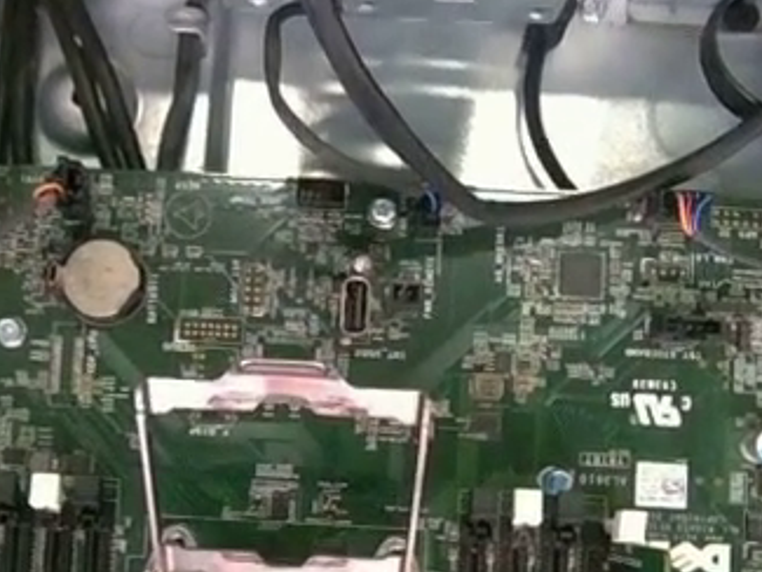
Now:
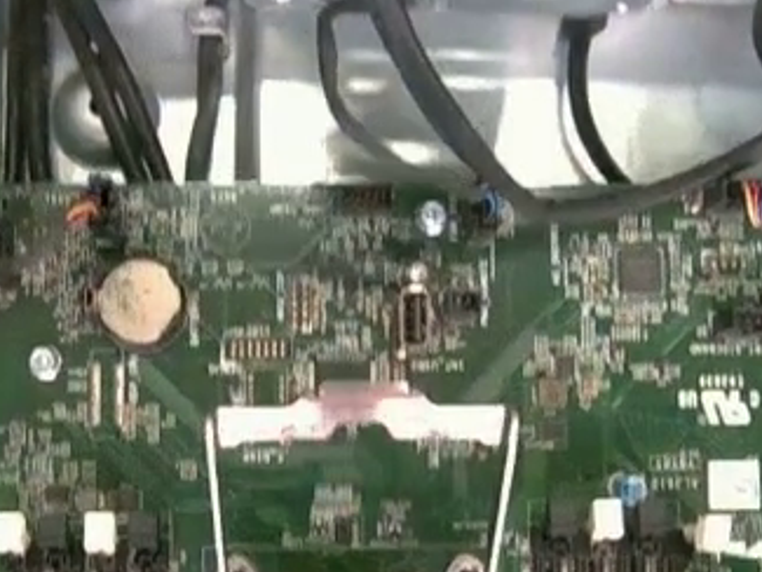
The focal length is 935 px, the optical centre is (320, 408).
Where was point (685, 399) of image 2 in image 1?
[618, 399]
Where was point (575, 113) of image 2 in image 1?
[529, 122]
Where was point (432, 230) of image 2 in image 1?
[382, 226]
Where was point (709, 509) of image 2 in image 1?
[632, 506]
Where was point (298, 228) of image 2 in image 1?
[256, 218]
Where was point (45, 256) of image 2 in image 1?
[16, 232]
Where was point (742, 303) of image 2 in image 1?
[676, 310]
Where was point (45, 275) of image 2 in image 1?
[16, 250]
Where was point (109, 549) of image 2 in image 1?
[54, 507]
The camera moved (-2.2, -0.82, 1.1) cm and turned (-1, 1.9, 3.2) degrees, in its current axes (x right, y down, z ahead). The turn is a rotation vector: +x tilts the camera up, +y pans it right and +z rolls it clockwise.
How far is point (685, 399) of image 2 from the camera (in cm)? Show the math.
Match in image 1: (618, 399)
Lens distortion: small
Without the rotation = (618, 399) rotated by (1, -1.9, -3.2) degrees = (583, 367)
Shift in x = 583 − 685 = -102 px
Pixels from centre = 583 − 320 = 263 px
Depth = (focal length × move right − pixels from centre × move ahead) / shift = (935 × (-2.2) − 263 × 1.1) / (-102) = (-2057 − 289.3) / (-102) = -2346.3 / (-102) = 23.0 cm
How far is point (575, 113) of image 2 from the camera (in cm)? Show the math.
Match in image 1: (529, 122)
Lens distortion: small
Without the rotation = (529, 122) rotated by (1, -1.9, -3.2) degrees = (481, 96)
Shift in x = 481 − 575 = -94 px
Pixels from centre = 481 − 320 = 161 px
Depth = (focal length × move right − pixels from centre × move ahead) / shift = (935 × (-2.2) − 161 × 1.1) / (-94) = (-2057 − 177.1) / (-94) = -2234.1 / (-94) = 23.8 cm
